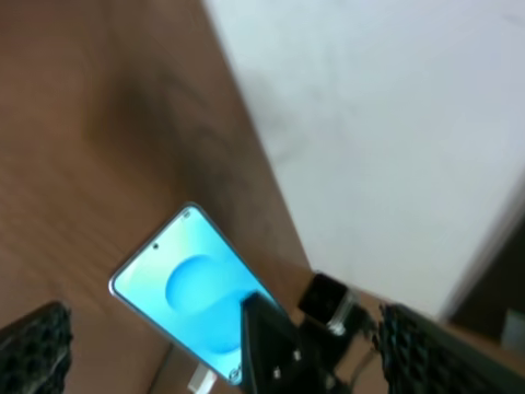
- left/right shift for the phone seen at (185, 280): 0.023 m to the left
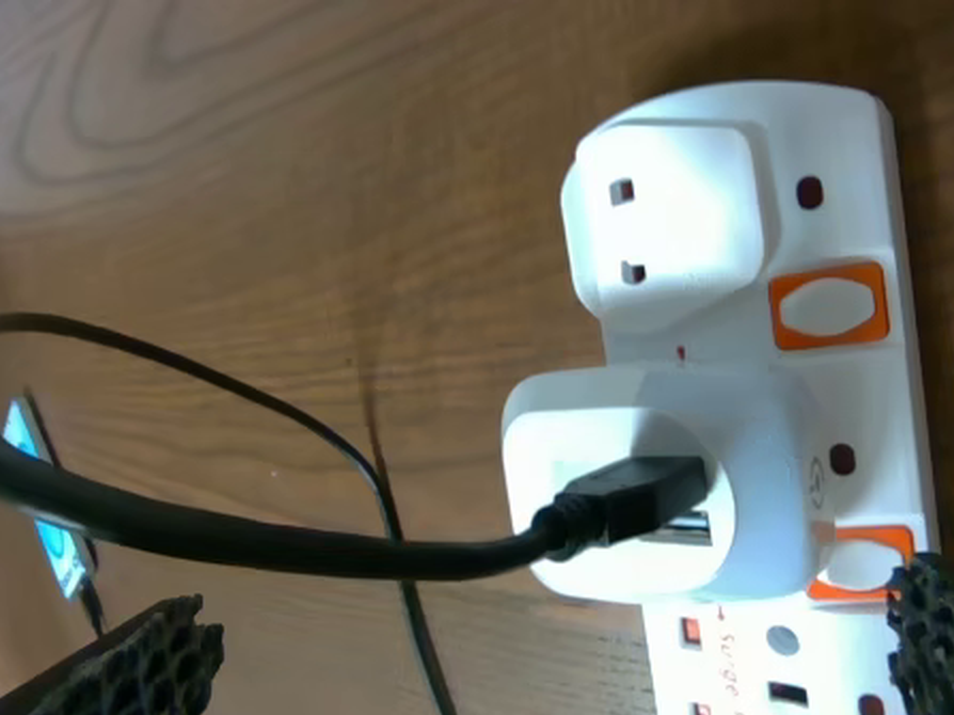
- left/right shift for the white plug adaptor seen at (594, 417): 0.014 m to the right
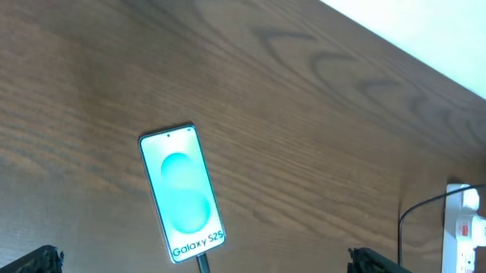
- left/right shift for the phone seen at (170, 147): 0.038 m to the left
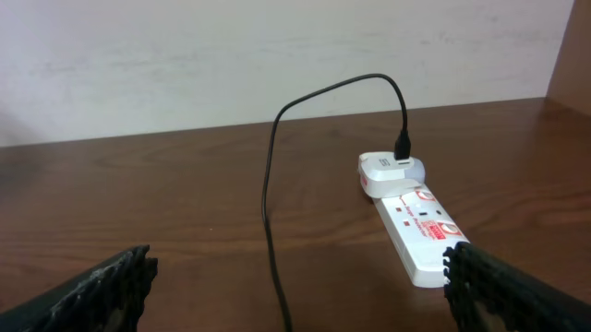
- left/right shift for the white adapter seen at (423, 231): 0.125 m to the right
